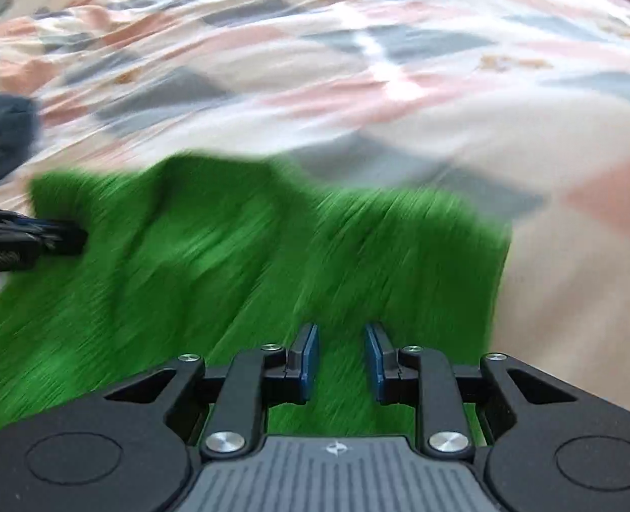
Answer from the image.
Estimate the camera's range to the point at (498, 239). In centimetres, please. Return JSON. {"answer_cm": 15.5}
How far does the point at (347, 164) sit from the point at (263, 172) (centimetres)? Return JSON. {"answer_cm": 5.1}
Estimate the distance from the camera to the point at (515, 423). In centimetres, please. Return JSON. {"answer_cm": 5.9}
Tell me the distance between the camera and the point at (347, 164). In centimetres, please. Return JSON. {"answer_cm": 22.5}
